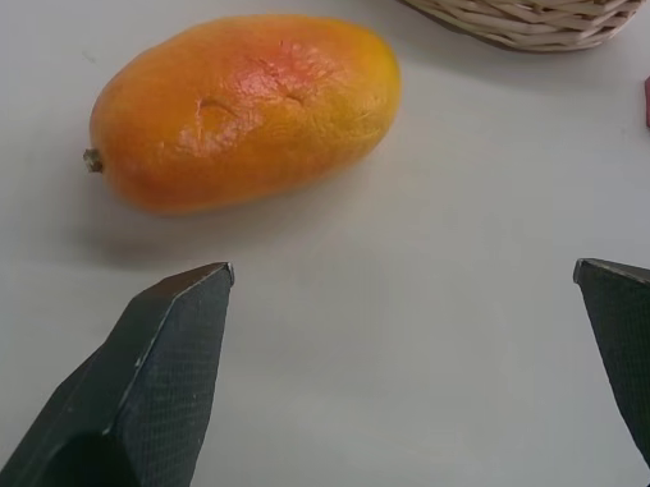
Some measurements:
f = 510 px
depth reading for point (282,188) ... 151 millimetres
nearest pick (the mango seen at (246,110), point (495,50)) ... the mango seen at (246,110)
farther from camera (point (621,339) vs point (279,162)) ... point (279,162)
